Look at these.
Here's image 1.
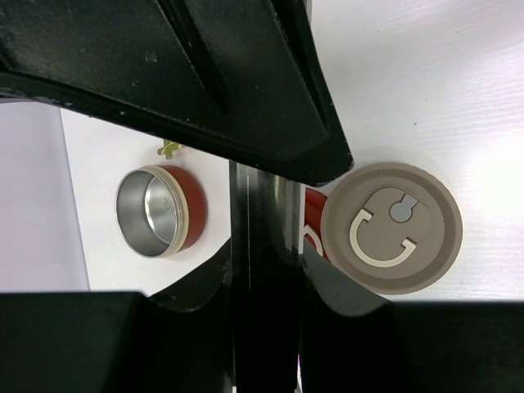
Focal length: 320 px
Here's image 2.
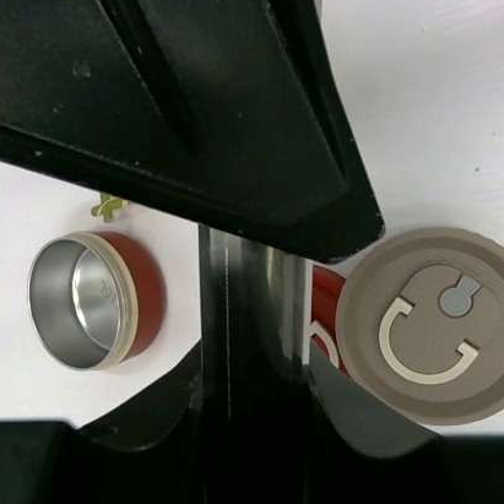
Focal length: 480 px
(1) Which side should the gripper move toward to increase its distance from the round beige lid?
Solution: left
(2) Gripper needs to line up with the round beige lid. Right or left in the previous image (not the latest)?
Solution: right
